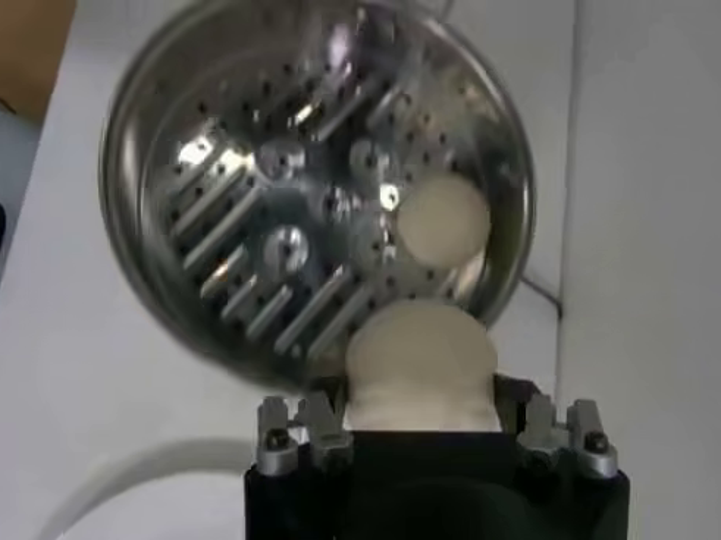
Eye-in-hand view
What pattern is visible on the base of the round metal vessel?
Small holes and raised diagonal ridges
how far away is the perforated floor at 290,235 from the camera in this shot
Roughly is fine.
about 39cm
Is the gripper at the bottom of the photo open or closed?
The gripper appears to be open, with its two sides set apart.
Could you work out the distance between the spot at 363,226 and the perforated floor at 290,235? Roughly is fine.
about 6cm
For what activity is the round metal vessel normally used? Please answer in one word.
Cooking
